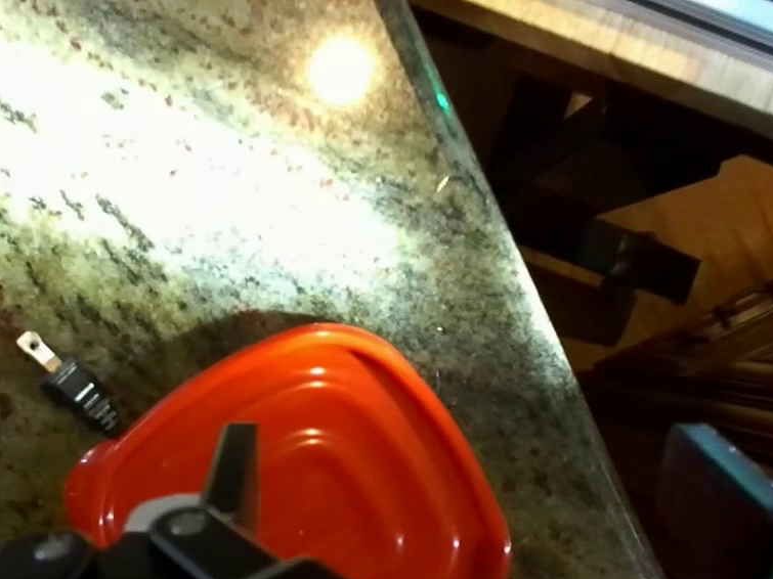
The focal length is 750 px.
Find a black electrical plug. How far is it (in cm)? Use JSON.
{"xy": [71, 385], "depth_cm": 29.4}
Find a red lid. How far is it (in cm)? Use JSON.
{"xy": [376, 494], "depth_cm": 31.4}
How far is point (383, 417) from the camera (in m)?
0.313
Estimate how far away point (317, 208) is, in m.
0.315
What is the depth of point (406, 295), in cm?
31.8
